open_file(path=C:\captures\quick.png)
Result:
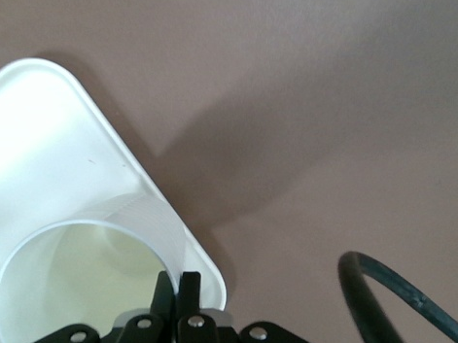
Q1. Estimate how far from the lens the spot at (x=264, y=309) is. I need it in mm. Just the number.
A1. 280

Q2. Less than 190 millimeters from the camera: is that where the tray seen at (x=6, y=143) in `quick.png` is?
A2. No.

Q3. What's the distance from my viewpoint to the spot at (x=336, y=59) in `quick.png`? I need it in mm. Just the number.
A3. 238

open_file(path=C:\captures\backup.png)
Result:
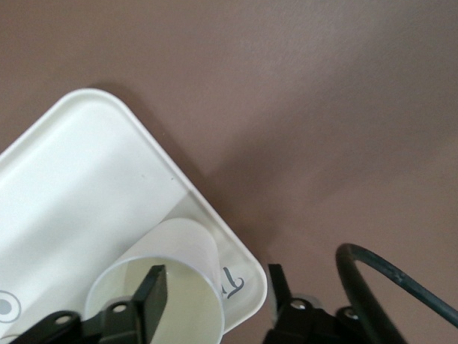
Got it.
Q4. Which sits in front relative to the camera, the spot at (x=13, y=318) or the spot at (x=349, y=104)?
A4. spot at (x=349, y=104)

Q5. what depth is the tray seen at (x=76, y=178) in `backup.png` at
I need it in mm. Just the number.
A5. 228

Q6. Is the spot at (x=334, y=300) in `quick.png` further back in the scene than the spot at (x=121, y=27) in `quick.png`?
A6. Yes.

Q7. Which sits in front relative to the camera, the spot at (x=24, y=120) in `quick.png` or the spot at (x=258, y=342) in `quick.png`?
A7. spot at (x=258, y=342) in `quick.png`

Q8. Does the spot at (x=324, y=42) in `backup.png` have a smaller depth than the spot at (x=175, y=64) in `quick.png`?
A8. Yes.

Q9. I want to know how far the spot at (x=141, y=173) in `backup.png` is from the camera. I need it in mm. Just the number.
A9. 225

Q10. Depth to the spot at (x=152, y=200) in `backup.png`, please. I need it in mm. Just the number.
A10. 229

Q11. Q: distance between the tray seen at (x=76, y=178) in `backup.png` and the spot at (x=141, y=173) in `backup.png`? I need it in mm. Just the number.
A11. 52

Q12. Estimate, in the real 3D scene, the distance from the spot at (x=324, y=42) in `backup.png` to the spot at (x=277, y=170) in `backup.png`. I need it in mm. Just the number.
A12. 98

